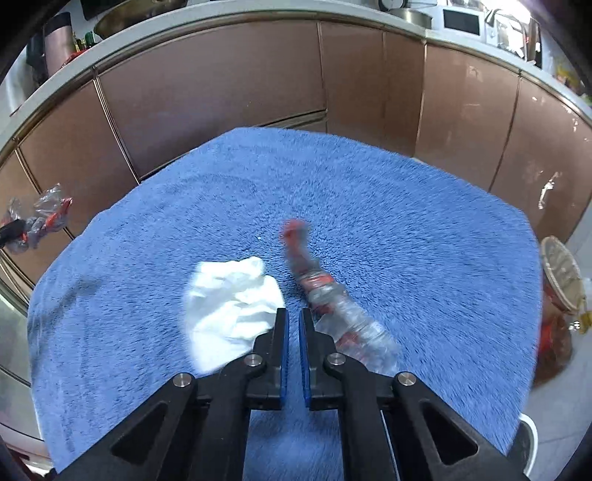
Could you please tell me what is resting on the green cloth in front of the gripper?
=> The cloth is actually blue rather than green, and a crumpled white item and a clear plastic item with red parts are resting on it.
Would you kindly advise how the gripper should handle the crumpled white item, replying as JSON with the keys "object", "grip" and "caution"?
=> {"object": "crumpled white item", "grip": "pinch a raised fold gently between the two jaws", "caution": "avoid catching the cloth underneath, and lift slowly in case it tears"}
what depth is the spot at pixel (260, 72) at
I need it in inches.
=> approximately 16.5 inches
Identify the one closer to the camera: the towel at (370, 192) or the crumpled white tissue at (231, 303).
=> the crumpled white tissue
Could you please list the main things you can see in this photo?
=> I can see a blue cloth-covered surface, a crumpled white item, a clear and red plastic item, black gripper jaws, and glossy brown kitchen cabinets beneath a countertop.
